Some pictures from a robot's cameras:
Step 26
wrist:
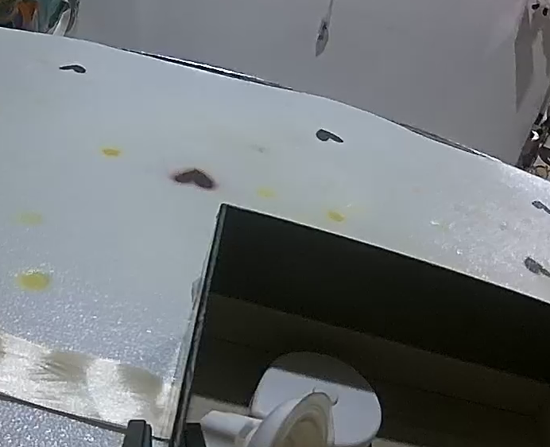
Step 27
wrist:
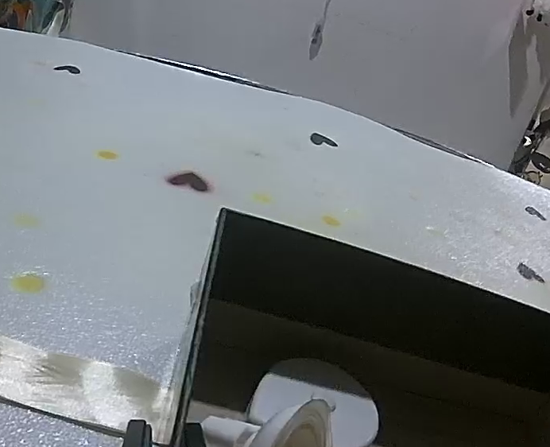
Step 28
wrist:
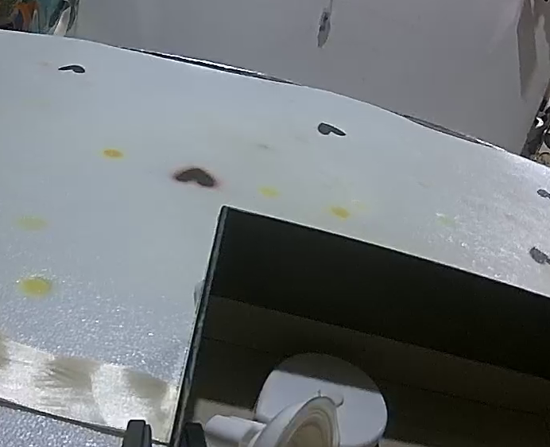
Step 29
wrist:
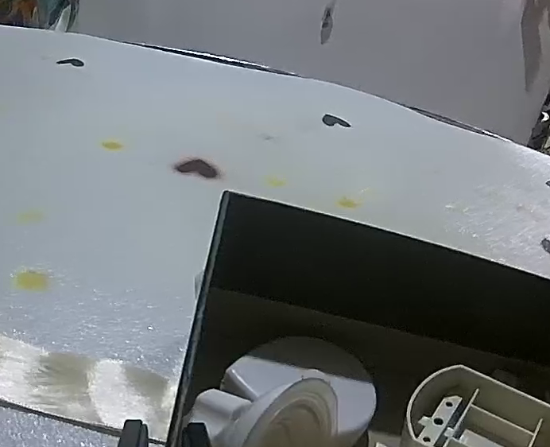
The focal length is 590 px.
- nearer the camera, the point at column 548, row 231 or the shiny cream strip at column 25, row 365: the shiny cream strip at column 25, row 365
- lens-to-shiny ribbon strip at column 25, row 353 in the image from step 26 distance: 22 cm
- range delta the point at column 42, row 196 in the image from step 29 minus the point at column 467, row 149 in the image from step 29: -27 cm
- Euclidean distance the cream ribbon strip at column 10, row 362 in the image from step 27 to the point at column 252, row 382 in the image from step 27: 10 cm
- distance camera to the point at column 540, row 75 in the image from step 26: 133 cm
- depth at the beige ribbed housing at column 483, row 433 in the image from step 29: 20 cm
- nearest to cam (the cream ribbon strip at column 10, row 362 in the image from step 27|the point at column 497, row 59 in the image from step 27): the cream ribbon strip at column 10, row 362 in the image from step 27
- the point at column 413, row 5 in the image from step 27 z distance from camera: 127 cm
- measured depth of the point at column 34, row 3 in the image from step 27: 98 cm
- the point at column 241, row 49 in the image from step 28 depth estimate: 132 cm
